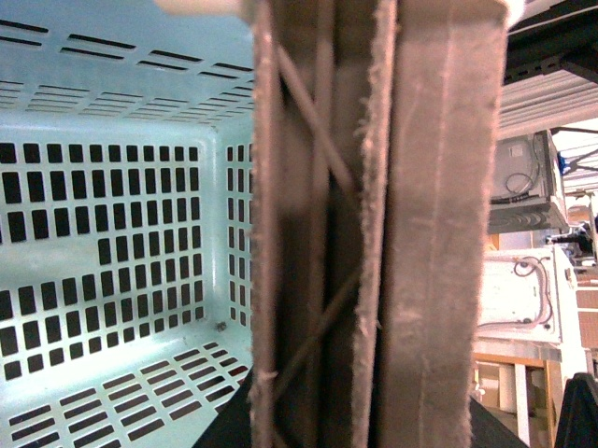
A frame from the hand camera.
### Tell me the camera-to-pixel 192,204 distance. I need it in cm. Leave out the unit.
34.1

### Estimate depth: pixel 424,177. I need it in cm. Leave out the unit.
7.8

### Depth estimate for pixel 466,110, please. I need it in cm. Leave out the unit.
7.5

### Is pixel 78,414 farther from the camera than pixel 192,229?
nope

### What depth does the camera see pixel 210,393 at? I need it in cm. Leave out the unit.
30.0

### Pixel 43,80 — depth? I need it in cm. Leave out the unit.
18.3

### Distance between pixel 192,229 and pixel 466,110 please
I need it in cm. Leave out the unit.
30.2

